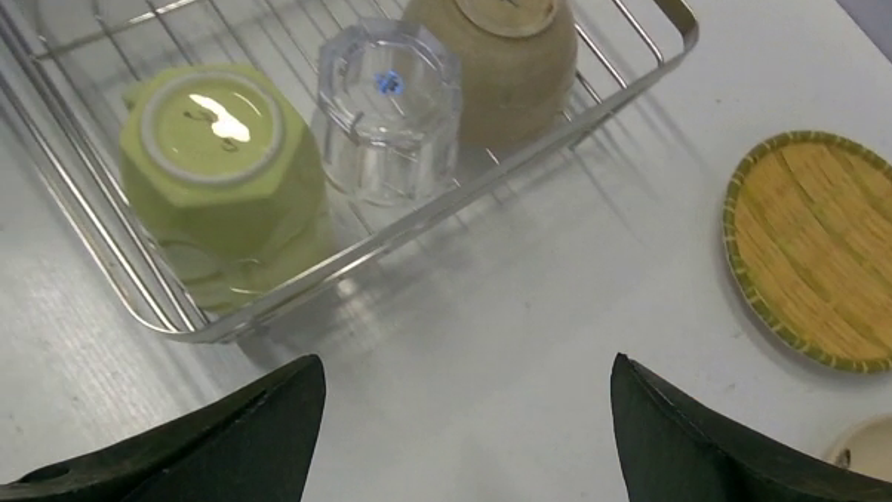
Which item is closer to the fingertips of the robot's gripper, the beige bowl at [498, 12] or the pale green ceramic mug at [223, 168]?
the pale green ceramic mug
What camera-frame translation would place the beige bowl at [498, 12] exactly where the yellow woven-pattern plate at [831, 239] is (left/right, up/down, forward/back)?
24.5 cm right, 11.1 cm down, 10.8 cm forward
